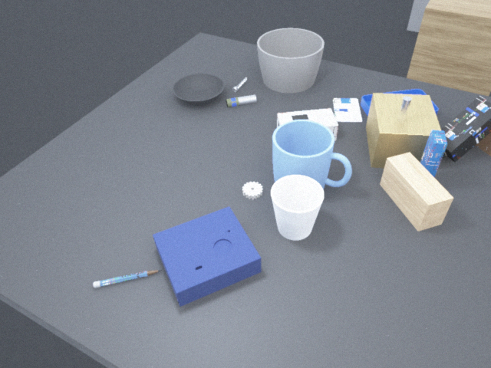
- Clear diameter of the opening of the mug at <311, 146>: 9 centimeters
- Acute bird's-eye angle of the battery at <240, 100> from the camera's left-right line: 13 degrees
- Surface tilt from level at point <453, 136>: 35 degrees
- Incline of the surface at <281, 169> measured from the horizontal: 88 degrees
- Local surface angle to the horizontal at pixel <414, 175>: 0 degrees
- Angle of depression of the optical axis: 44 degrees
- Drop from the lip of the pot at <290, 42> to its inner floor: 9 centimeters
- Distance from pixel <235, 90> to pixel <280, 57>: 13 centimeters
